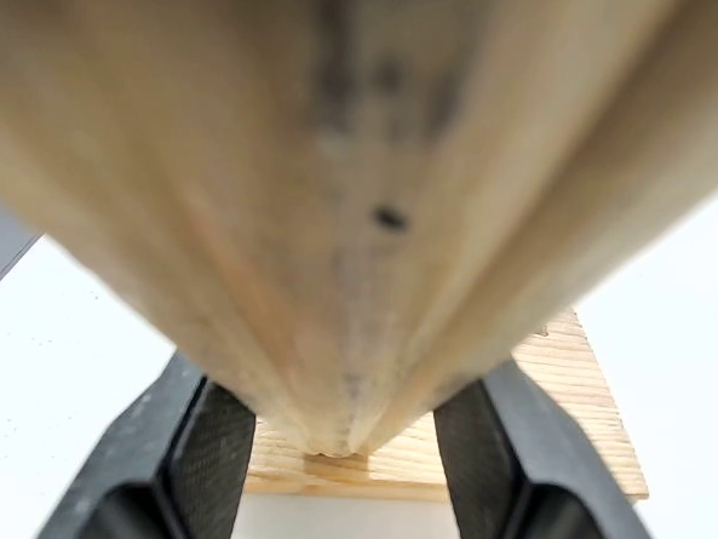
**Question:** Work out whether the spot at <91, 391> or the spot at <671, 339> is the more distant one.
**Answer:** the spot at <671, 339>

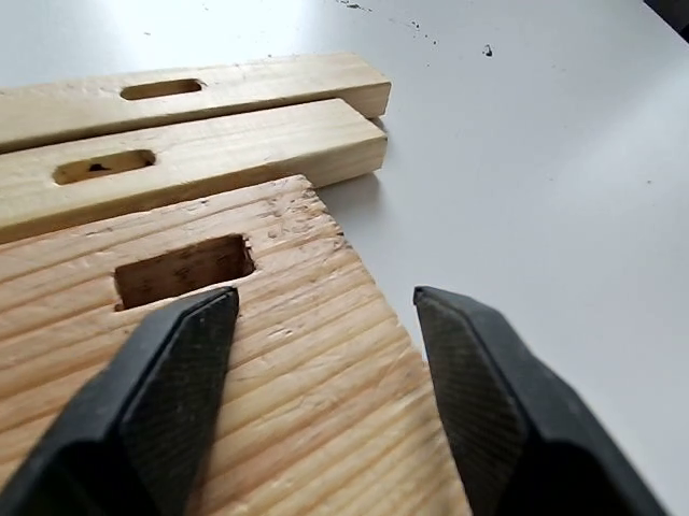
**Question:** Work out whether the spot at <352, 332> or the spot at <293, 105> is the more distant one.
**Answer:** the spot at <293, 105>

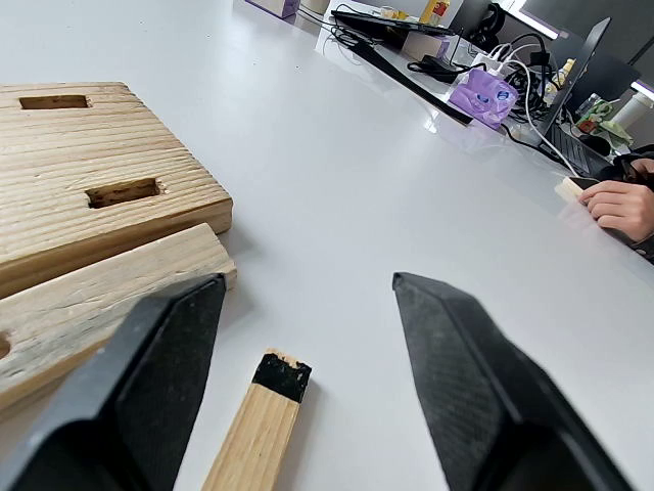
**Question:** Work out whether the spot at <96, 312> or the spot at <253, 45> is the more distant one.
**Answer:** the spot at <253, 45>

